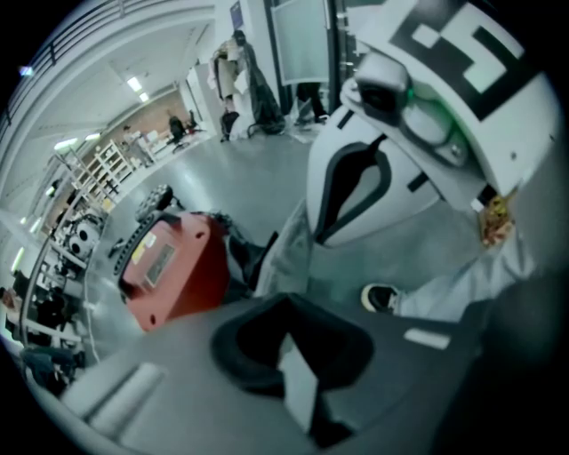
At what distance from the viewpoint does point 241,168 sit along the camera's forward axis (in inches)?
48.40

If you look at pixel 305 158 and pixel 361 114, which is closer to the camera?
pixel 361 114

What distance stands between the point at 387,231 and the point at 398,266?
0.621ft

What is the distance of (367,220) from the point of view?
8.1 cm

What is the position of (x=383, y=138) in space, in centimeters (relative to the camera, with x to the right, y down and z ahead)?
(6.3, -5.7, 6.5)

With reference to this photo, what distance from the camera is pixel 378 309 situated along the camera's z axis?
1.237 ft

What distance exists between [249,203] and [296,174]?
1.456ft

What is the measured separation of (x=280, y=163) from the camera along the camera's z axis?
1.175m

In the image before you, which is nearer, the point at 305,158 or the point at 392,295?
the point at 392,295

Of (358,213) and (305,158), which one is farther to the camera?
(305,158)

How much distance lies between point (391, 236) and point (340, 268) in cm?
33.5

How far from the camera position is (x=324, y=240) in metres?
0.107

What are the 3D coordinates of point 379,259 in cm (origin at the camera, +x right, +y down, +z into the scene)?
(42.4, 14.5, 52.9)

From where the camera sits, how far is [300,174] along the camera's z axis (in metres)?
1.024

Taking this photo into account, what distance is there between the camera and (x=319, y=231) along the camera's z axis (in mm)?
106

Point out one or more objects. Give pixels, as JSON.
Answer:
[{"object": "pale grey dust bag", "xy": [289, 259]}, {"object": "red vacuum cleaner", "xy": [169, 275]}]

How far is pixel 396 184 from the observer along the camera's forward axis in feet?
0.211

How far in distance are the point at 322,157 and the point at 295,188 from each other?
871 mm
